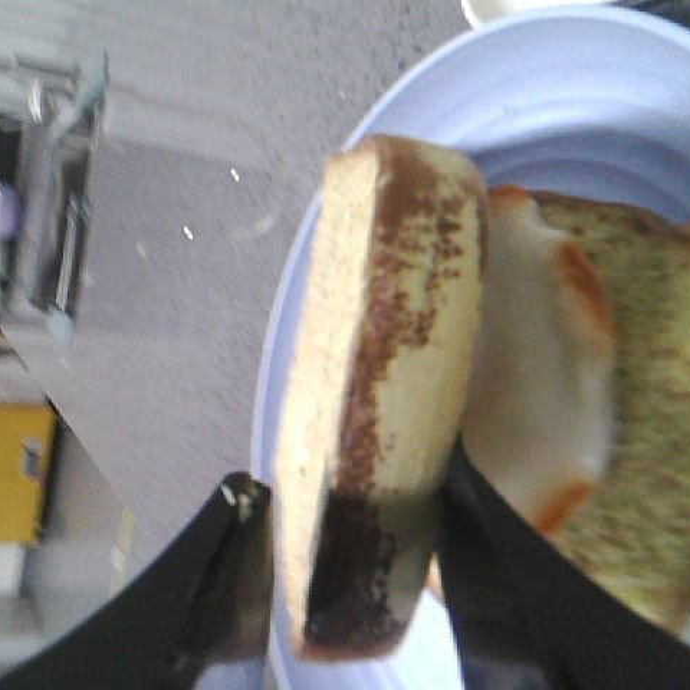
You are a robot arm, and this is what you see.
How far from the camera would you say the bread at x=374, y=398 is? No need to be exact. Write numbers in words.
Ten centimetres
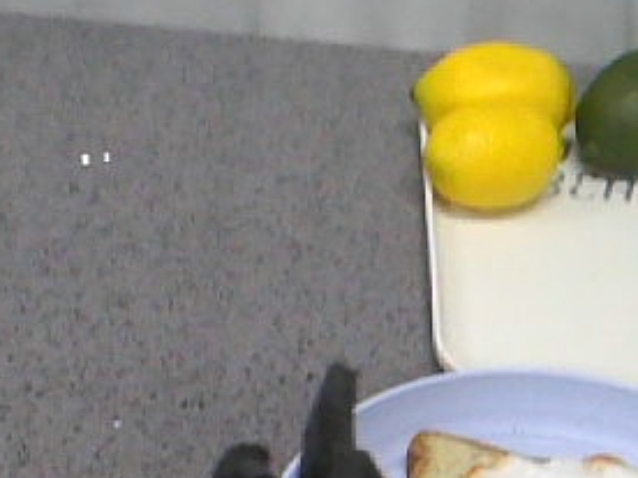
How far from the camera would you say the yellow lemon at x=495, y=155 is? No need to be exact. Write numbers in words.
Fifty-seven centimetres
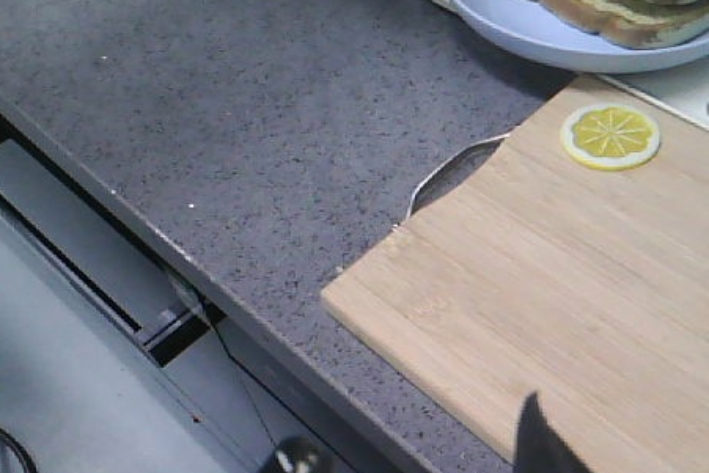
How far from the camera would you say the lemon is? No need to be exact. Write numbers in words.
Forty-seven centimetres
